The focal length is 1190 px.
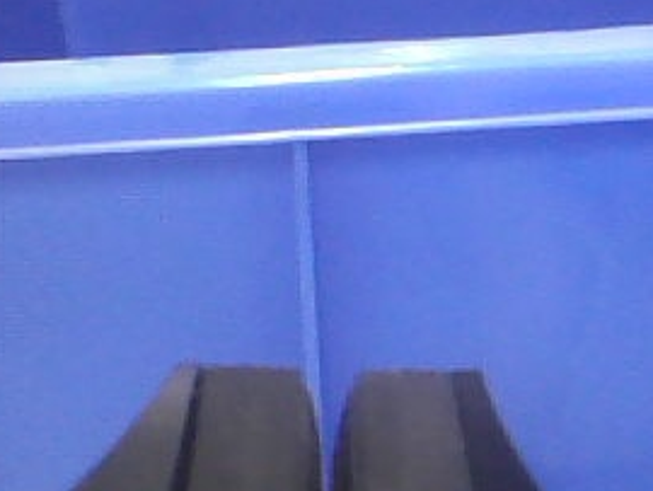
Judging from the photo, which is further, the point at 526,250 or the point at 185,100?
the point at 526,250

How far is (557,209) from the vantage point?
0.262 meters

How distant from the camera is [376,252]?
265 mm

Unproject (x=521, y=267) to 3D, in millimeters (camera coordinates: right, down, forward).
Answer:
(44, 5, 271)

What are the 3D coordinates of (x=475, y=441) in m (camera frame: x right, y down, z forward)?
(0.013, 0.017, 0.107)

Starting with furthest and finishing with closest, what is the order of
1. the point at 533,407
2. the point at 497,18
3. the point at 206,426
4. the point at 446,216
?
the point at 497,18
the point at 533,407
the point at 446,216
the point at 206,426

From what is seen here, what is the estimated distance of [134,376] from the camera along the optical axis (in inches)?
11.12

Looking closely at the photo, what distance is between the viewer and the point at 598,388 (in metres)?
0.293

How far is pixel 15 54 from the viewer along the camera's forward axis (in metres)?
0.485

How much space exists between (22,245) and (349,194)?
7.2 cm

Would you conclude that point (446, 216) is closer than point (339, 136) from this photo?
No

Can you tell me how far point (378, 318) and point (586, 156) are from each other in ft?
0.198

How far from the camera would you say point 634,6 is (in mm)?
582

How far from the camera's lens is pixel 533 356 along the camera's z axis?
286mm

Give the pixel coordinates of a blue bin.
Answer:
(363, 88)

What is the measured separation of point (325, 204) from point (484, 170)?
0.035 m

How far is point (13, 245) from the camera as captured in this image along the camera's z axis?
258mm
